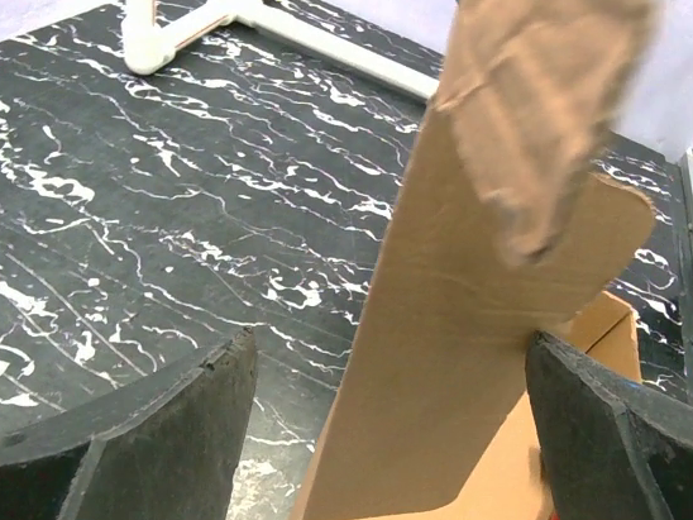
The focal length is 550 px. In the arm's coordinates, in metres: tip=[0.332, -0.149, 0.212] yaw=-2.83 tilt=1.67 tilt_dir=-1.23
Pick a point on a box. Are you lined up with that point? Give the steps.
Box: at (425, 496)
Going straight down, the gripper lands at: (389, 335)
Gap right in the picture ≈ 0.033 m
Gap up in the picture ≈ -0.011 m
Picture right, in the arm's axes = (cos(yaw), sin(yaw)) = (cos(-2.83), sin(-2.83)) = (-0.952, -0.307)
Picture up, in the arm's axes = (-sin(yaw), cos(yaw)) = (0.307, -0.952)
Move = gap right × picture right + gap up × picture up = 0.033 × (-0.952, -0.307) + (-0.011) × (0.307, -0.952) = (-0.035, 0.000) m
New position = tip + move = (0.332, -0.149) + (-0.035, 0.000) = (0.297, -0.149) m
Length of the move = √((-0.035)² + 0.000²) = 0.035 m
Lined up (within 0.02 m)? 0.035 ≥ 0.02, so no
